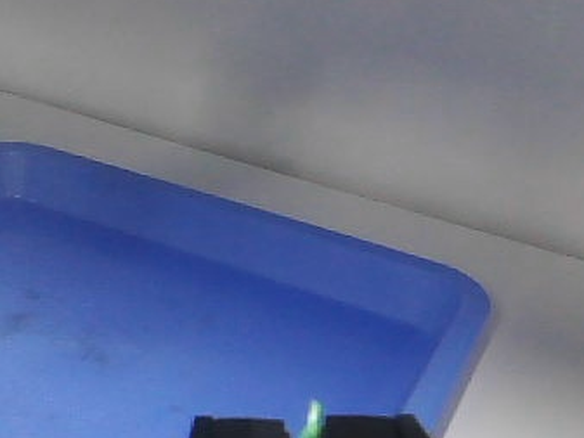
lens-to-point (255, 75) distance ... 62.5 cm.
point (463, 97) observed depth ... 56.3 cm.
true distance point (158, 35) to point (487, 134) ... 25.8 cm.
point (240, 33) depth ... 62.0 cm.
